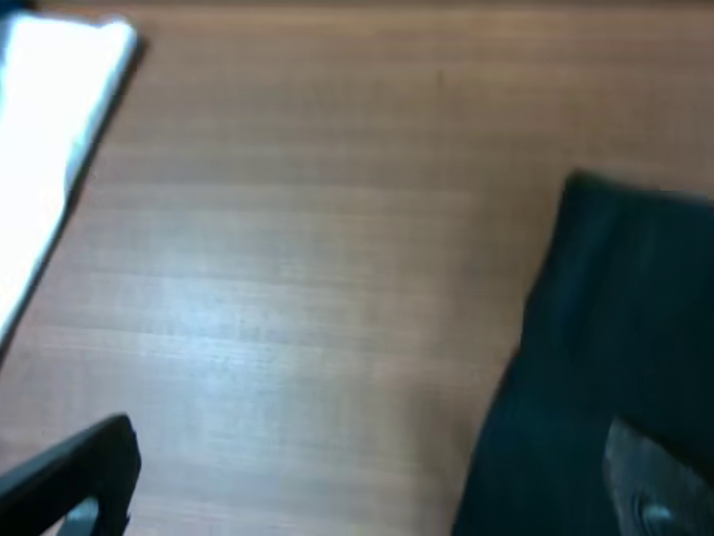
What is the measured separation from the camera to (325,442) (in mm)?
203

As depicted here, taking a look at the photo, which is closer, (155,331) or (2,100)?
(155,331)

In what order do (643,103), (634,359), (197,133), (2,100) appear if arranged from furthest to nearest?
(2,100)
(197,133)
(643,103)
(634,359)

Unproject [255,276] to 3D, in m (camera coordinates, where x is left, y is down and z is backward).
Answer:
(0.048, 0.004, -0.229)

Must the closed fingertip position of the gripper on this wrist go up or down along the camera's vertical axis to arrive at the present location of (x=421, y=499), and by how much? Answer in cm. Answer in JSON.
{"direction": "down", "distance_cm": 5.8}

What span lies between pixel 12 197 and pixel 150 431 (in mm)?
151

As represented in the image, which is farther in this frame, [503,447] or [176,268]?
[176,268]

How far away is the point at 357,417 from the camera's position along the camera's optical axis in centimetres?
20.3

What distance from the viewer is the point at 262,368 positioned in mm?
217

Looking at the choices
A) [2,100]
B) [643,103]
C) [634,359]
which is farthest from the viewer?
[2,100]

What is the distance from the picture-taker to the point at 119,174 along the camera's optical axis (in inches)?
10.20

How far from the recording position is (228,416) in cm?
21.5

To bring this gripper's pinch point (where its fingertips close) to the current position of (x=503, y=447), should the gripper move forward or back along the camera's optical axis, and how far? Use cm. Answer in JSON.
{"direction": "forward", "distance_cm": 9.2}

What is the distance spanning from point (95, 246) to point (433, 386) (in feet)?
0.600

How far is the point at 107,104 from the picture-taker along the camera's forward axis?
0.272 metres

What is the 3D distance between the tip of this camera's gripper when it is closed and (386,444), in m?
0.110

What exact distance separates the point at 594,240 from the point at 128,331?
0.712 feet

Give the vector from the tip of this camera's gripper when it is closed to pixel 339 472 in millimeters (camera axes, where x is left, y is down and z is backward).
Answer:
(10, 50, -104)

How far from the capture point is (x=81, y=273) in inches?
9.79

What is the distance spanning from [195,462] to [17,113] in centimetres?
22.0

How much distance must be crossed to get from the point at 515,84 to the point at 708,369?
5.83 inches

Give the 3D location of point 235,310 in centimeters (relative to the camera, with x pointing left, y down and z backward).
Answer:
(5.6, 2.0, -22.7)

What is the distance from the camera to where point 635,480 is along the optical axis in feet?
0.271

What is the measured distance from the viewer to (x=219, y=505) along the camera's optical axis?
205 mm

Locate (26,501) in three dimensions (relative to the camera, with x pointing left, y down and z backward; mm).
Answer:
(45, 32, -67)

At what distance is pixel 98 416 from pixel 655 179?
27.2 centimetres
